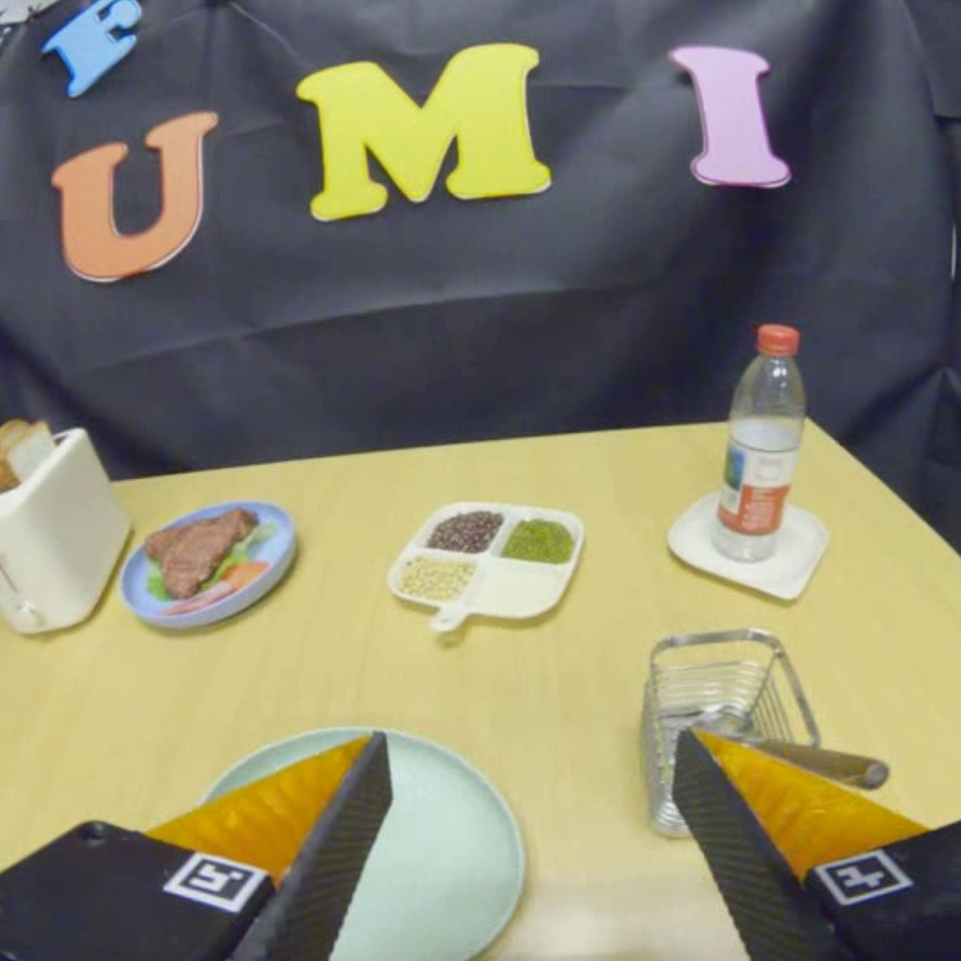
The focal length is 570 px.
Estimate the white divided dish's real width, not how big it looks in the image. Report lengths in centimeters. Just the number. 16.4
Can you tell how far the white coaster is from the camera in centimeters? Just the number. 47.3
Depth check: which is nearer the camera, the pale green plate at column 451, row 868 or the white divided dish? pale green plate
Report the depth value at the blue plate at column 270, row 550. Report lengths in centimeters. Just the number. 51.6
